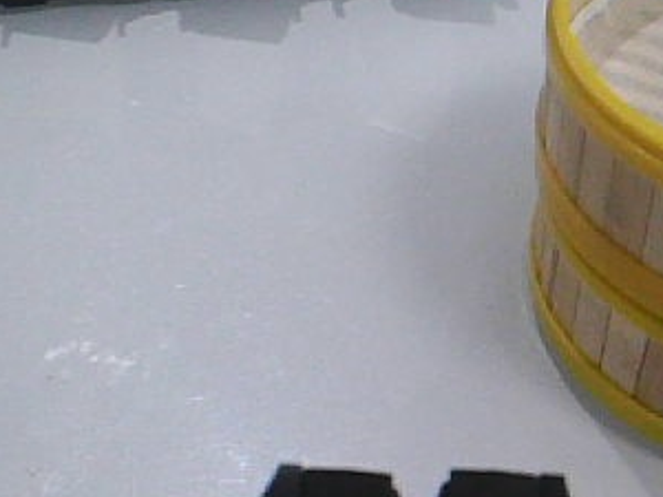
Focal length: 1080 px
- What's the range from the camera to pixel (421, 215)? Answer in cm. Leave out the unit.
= 50.2
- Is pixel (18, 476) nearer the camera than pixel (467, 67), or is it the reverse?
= pixel (18, 476)
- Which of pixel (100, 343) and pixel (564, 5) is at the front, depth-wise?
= pixel (564, 5)
